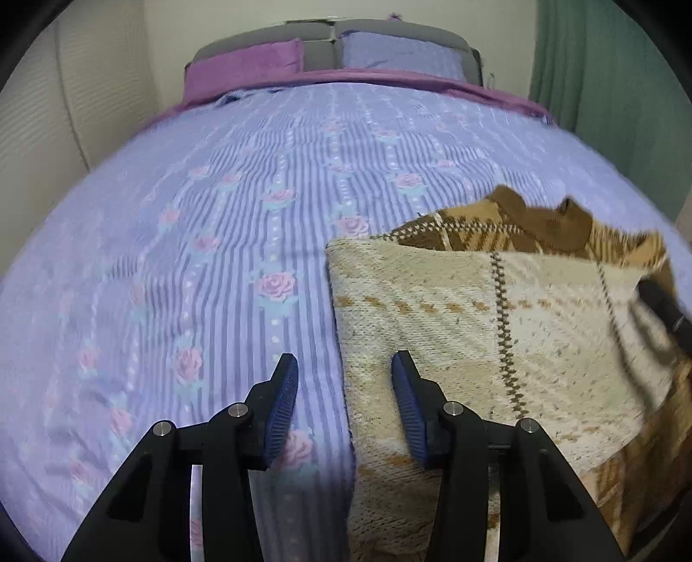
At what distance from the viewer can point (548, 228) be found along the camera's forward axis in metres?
0.17

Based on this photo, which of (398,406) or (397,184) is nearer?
(398,406)

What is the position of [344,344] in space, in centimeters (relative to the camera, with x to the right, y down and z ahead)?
(0.1, 2.3, 11.8)

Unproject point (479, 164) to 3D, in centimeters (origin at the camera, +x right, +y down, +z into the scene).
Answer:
(14.3, -13.5, 22.7)

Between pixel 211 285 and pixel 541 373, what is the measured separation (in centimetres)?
18.7

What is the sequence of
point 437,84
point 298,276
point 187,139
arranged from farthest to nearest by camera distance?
point 437,84 > point 187,139 > point 298,276

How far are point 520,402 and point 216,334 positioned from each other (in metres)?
0.15

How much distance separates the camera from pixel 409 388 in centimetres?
8.8

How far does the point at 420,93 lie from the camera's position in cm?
48.3

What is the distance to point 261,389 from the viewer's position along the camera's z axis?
8.3 centimetres

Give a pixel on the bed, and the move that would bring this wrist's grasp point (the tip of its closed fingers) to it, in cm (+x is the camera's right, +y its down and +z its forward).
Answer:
(268, 207), offset (-5.6, -10.0, 5.9)

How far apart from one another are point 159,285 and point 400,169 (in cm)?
21.4

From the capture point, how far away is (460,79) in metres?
0.99

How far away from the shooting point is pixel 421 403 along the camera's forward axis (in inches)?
3.12

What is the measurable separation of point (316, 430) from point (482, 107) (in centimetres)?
68.3

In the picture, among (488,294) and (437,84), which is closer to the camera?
(488,294)

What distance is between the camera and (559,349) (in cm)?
10.2

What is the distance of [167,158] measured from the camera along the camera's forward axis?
1.035 ft
